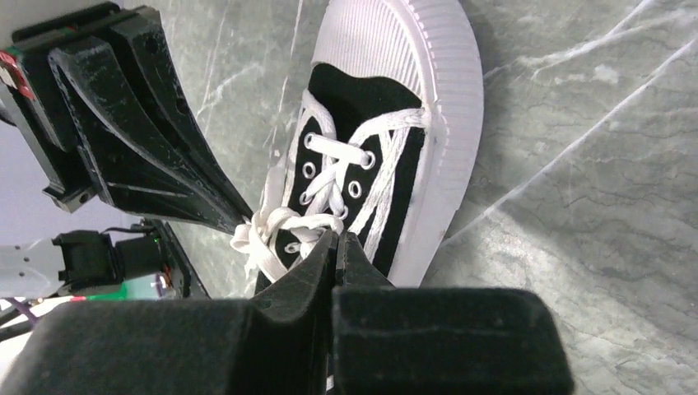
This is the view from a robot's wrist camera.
Measured point to point, the surface at (573, 329) and the surface at (312, 335) are 0.136 m apart.
The distance between the lens and the surface at (133, 34) is 0.164 m.
The surface at (644, 233) appears at a camera distance of 0.127 m.
The z-distance from the camera to the surface at (149, 228) is 0.584 m.
In terms of distance to the camera, between the surface at (528, 278) and the surface at (312, 335) the larger belongs to the surface at (528, 278).
